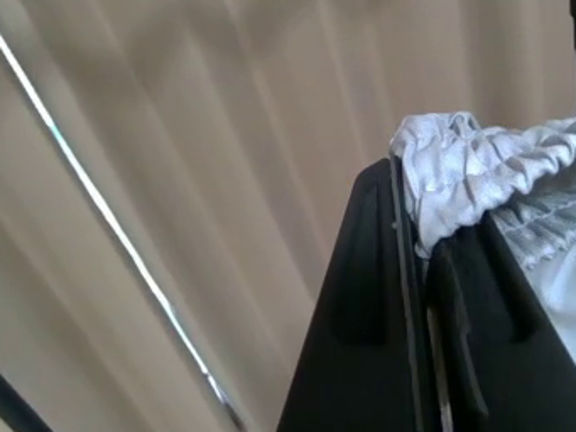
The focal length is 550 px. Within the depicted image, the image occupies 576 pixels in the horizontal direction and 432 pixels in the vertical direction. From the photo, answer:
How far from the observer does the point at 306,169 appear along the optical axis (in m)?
0.864

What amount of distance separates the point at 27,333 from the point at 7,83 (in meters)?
0.338

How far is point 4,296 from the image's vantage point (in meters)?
0.765

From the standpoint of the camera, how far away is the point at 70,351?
2.777 feet

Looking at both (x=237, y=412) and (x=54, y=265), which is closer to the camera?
(x=54, y=265)

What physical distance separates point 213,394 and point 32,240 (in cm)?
40.5

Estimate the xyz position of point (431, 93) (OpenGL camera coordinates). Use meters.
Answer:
(0.241, 0.208, -0.896)

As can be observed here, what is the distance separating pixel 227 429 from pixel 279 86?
0.624m

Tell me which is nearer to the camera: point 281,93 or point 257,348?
point 281,93

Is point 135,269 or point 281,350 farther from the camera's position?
point 281,350

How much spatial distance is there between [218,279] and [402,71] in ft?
1.443

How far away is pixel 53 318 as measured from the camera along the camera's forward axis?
0.816m

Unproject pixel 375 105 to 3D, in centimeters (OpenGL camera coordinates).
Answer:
(14.1, 17.8, -86.4)

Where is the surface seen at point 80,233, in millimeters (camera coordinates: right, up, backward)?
(-270, -22, -773)

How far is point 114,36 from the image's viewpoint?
680 mm

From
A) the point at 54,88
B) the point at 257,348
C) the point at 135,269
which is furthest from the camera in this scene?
the point at 257,348

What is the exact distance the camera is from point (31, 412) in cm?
55.2

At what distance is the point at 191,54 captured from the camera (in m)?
0.721

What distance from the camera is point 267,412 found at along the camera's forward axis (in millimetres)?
1060

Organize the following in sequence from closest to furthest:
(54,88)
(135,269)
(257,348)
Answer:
(54,88)
(135,269)
(257,348)

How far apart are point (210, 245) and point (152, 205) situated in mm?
114

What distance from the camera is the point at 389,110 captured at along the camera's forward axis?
0.877 meters

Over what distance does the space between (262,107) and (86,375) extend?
47.9cm
